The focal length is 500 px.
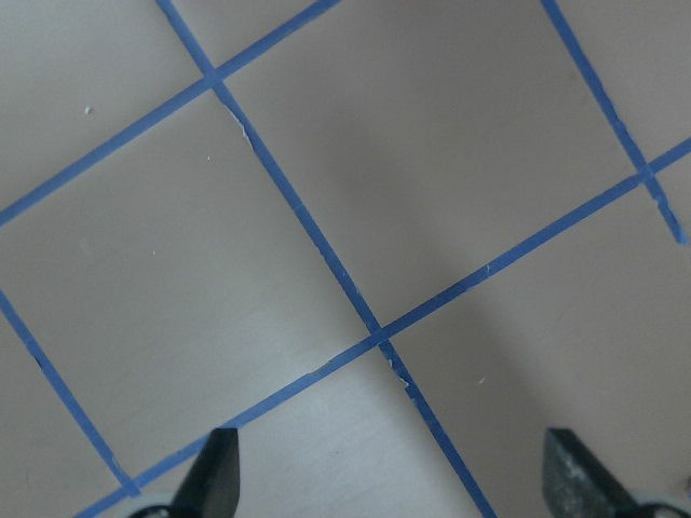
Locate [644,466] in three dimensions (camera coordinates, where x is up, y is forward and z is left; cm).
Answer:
(-18.3, 43.5, -25.7)

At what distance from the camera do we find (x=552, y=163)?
1.356ft

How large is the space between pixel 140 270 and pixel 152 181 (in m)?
0.075

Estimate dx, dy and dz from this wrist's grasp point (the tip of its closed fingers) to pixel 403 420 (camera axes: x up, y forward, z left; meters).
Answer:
(-0.082, 0.272, -0.034)

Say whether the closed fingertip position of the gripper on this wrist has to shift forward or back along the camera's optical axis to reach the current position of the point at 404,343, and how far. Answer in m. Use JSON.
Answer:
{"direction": "forward", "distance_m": 0.266}

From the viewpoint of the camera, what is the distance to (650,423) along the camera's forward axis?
43.2 cm

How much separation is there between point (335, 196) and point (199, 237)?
0.392 ft

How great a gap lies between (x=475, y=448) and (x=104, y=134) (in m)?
0.412

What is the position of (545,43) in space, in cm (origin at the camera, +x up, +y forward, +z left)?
(17.4, 40.5, -15.9)

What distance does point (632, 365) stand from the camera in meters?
0.427

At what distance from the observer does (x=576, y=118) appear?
410mm

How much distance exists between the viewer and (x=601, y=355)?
1.400ft

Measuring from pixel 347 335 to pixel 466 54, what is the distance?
25.2 centimetres

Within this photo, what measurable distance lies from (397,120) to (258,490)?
1.118 ft

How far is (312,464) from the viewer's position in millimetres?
436

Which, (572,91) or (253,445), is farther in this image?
(253,445)

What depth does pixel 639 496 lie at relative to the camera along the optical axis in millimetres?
434

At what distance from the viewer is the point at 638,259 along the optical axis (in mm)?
420

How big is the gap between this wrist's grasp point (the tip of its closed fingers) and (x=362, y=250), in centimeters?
26.8

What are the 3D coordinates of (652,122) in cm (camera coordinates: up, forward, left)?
(11.2, 41.0, -24.9)

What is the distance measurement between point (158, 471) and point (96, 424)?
6.7 centimetres

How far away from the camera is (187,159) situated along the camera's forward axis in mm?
414

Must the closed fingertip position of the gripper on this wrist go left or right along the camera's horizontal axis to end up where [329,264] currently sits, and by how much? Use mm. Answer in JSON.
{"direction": "left", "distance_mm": 29}
